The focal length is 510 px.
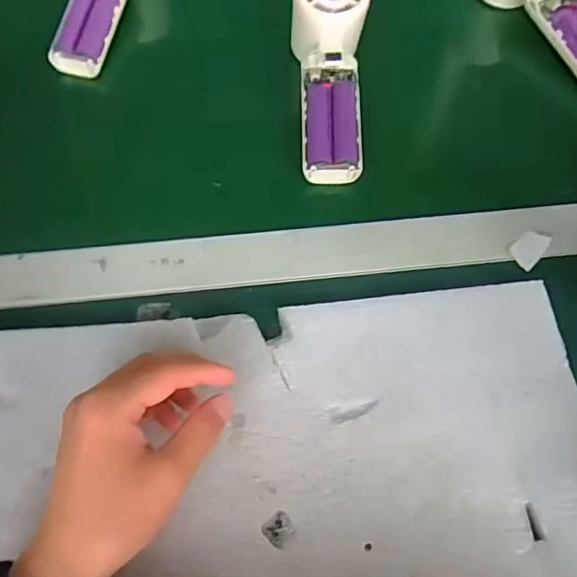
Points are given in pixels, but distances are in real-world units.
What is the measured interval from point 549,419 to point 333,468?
134 millimetres

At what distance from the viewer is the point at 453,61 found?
652mm

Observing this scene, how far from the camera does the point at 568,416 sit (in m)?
0.310

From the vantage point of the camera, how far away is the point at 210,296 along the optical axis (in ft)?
1.141

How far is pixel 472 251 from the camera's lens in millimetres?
377

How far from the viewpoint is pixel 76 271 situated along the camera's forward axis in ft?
1.152

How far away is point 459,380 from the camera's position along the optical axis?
1.060 ft

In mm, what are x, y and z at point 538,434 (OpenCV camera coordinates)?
(149, 89, 307)

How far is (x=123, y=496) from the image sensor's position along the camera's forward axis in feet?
0.732

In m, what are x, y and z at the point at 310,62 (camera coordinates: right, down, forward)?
(0.015, -0.170, 0.416)

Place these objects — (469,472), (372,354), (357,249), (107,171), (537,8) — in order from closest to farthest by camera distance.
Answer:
(469,472) < (372,354) < (357,249) < (537,8) < (107,171)

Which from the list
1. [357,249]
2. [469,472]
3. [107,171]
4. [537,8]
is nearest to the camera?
[469,472]

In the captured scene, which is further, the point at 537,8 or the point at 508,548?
the point at 537,8

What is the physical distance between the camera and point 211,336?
1.056 ft

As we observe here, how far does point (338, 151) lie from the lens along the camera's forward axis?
39.0 cm

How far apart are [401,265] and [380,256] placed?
0.65 inches

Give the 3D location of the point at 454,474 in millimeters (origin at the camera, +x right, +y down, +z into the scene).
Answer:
(97, 111, 294)

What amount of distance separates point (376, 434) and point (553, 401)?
0.110 metres

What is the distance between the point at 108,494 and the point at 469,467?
20.6 centimetres

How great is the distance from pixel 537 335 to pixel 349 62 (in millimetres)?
241

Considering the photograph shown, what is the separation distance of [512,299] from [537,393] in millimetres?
64

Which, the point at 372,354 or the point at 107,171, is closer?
the point at 372,354

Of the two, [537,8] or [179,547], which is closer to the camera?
[179,547]
